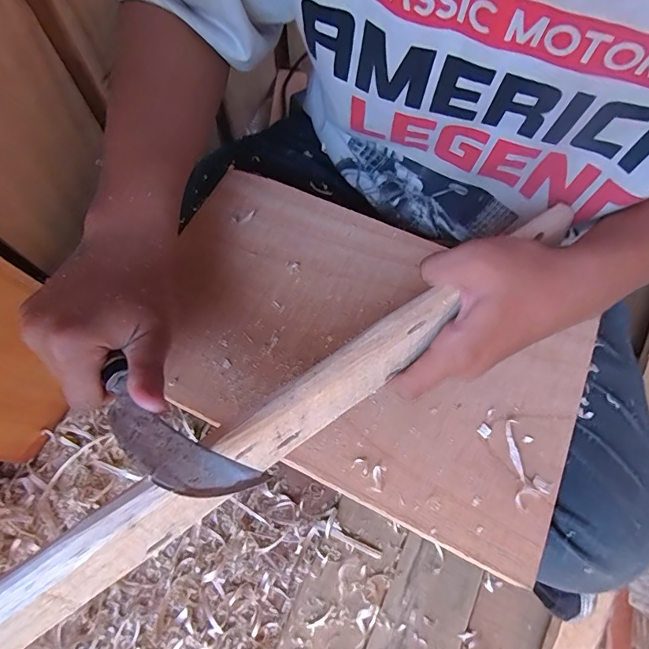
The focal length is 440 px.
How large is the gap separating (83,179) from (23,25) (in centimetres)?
12.5

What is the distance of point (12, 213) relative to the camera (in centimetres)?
34.8

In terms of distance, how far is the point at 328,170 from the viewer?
43.0cm

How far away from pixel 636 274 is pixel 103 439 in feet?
1.747

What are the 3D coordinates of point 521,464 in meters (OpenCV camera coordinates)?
(0.129, 0.091, 0.287)

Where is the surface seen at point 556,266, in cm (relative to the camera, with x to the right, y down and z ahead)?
(13.5, -3.4, 25.6)

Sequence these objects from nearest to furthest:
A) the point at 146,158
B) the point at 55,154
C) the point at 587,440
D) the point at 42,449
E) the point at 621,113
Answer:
the point at 621,113, the point at 146,158, the point at 587,440, the point at 55,154, the point at 42,449

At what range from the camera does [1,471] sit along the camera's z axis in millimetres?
496

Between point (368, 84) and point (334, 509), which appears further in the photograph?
point (334, 509)

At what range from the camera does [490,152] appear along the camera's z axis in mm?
314

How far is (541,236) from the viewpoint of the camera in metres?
0.294

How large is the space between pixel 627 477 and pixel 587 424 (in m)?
0.041

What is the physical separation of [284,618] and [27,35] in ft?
1.846

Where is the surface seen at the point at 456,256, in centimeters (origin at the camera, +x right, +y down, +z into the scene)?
(7.7, -4.0, 25.5)

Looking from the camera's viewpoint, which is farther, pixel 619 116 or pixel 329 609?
pixel 329 609

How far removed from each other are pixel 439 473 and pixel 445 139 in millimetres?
235

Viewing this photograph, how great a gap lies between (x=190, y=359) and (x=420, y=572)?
1.194 ft

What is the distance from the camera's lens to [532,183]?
326 millimetres

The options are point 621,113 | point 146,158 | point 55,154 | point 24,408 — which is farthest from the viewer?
point 24,408

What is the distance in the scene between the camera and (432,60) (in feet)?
0.834

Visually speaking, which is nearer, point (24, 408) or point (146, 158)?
point (146, 158)

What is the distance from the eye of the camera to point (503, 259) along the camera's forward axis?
250mm

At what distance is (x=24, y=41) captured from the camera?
0.304m
